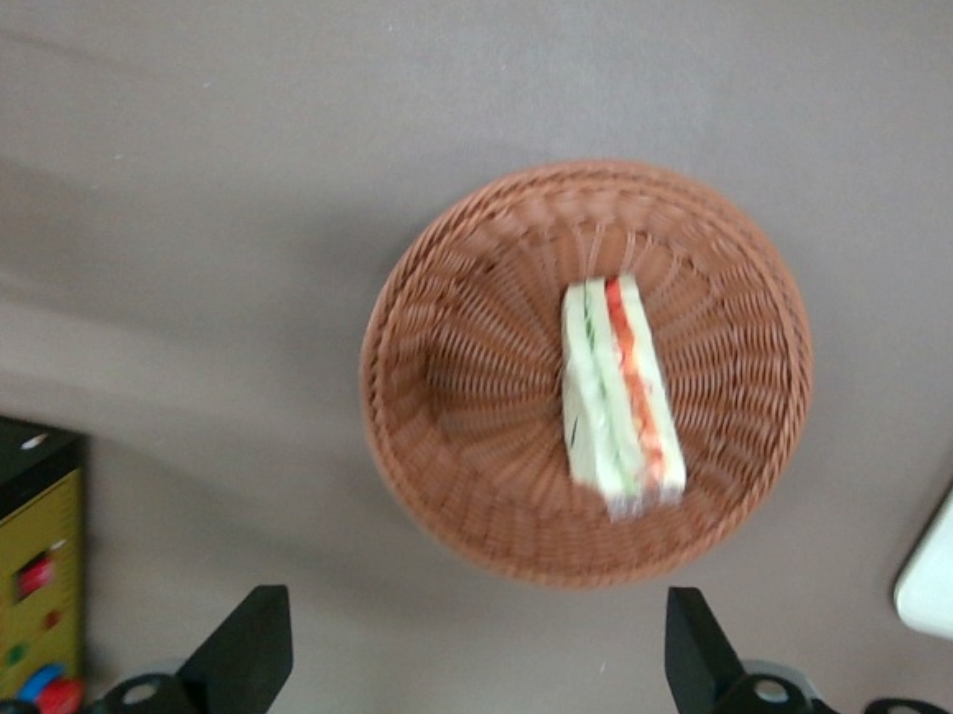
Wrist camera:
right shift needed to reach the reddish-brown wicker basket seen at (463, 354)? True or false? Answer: false
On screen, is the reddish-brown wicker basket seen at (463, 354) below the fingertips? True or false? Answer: false
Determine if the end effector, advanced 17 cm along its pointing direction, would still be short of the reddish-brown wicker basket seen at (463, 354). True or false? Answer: true
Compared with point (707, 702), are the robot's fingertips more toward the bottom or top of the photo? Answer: top
